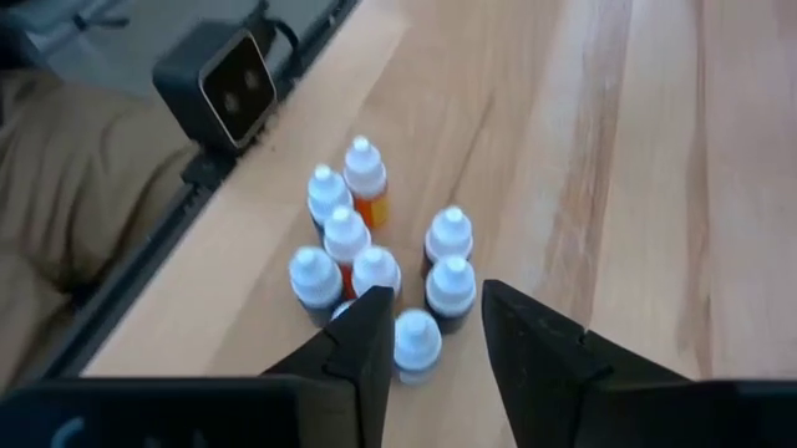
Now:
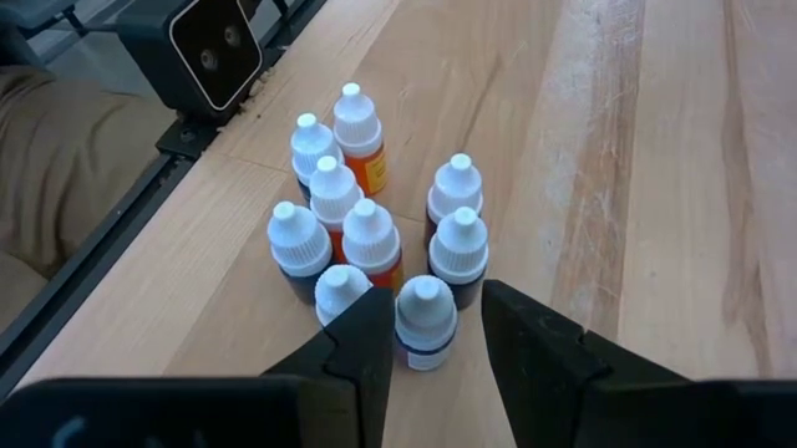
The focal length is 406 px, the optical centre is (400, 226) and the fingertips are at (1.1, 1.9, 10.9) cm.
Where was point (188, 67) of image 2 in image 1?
[215, 113]
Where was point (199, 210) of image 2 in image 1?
[222, 238]
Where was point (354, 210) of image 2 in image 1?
[364, 256]
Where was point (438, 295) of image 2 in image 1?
[426, 330]
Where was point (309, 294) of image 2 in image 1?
[324, 322]
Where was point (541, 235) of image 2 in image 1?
[523, 265]
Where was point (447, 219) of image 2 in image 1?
[441, 264]
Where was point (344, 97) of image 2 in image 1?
[354, 151]
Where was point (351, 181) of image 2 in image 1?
[361, 226]
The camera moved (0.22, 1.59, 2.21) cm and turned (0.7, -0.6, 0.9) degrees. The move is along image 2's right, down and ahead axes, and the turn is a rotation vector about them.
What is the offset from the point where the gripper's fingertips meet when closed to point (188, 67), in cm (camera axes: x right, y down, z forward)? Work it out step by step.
Same point in image 1: (215, 113)
Lens distortion: small
Corrected for the turn = (215, 113) rotated by (-0.7, 0.6, -0.9) degrees = (219, 122)
Parallax in y = 122 - 67 = 55 px
Pixels from centre = 122 - 226 = -104 px
Depth = (focal length × move down - pixels from centre × move ahead) / parallax = (406 × 1.59 - (-104) × 2.21) / 55 = (645.54 - (-229.84)) / 55 = 875.38 / 55 = 15.9 cm
Right of the camera = (x - centre x) × depth / focal length = (188 - 400) × 15.9 / 406 = -8.3 cm
Down from the camera = (y - centre y) × depth / focal length = (67 - 226) × 15.9 / 406 = -6.2 cm
Offset = (right, down, depth) - fingertips = (-8.3, -6.2, 15.9) - (1.1, 1.9, 10.9) = (-9.4, -8.1, 5.0) cm
Between the fingers? no
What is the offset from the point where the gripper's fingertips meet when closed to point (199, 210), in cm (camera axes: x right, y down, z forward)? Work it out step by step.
Same point in image 1: (222, 238)
Lens distortion: small
Corrected for the turn = (222, 238) rotated by (-0.7, 0.6, -0.9) degrees = (227, 246)
Parallax in y = 246 - 210 = 36 px
Pixels from centre = 246 - 226 = 20 px
Depth = (focal length × move down - pixels from centre × move ahead) / parallax = (406 × 1.59 - 20 × 2.21) / 36 = (645.54 - 44.2) / 36 = 601.34 / 36 = 16.7 cm
Right of the camera = (x - centre x) × depth / focal length = (199 - 400) × 16.7 / 406 = -8.3 cm
Down from the camera = (y - centre y) × depth / focal length = (210 - 226) × 16.7 / 406 = -0.7 cm
Offset = (right, down, depth) - fingertips = (-8.3, -0.7, 16.7) - (1.1, 1.9, 10.9) = (-9.4, -2.6, 5.8) cm
Between the fingers? no
